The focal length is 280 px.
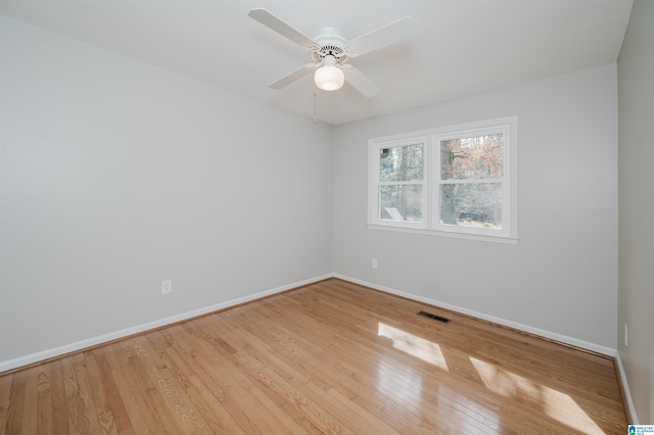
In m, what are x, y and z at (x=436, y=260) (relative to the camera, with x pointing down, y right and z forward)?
(0.54, 1.36, 3.52)

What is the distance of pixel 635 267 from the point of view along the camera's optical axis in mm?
1752

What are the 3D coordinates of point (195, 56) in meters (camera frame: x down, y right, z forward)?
(-1.43, -1.17, 2.52)

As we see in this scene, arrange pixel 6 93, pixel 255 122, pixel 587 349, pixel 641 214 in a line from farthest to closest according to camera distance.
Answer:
pixel 255 122, pixel 587 349, pixel 6 93, pixel 641 214

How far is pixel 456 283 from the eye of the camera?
3.35 metres

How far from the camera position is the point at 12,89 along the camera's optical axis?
2.07 metres

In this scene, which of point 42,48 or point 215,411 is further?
point 42,48

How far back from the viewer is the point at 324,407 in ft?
5.89

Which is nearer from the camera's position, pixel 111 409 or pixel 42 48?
pixel 111 409

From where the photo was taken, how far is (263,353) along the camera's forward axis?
2.42m

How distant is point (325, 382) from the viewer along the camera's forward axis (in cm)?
205

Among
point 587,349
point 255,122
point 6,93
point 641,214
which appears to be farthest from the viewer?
point 255,122

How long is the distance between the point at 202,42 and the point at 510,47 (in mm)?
2447

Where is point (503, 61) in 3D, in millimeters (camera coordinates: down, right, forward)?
(-1348, 1524, 2453)

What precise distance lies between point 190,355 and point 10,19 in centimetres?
284

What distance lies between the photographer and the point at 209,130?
316 cm

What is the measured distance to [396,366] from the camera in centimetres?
226

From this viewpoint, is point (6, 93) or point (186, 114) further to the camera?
point (186, 114)

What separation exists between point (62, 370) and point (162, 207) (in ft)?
4.86

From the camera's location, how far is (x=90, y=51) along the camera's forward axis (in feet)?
7.79

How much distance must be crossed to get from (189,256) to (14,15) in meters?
2.26

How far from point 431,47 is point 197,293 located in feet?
10.8

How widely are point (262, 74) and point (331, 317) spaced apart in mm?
2667
